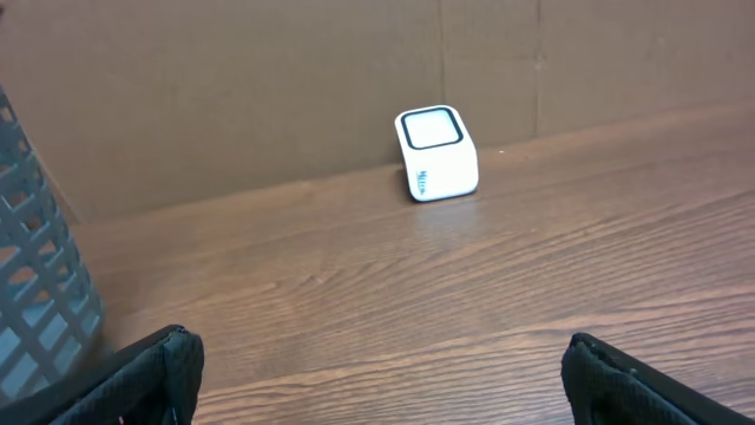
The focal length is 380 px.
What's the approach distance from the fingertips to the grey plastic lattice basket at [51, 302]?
Roughly 14.1 cm.
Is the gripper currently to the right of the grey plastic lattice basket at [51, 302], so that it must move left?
yes
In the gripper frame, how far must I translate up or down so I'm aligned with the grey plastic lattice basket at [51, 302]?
Down by 10.2 cm.
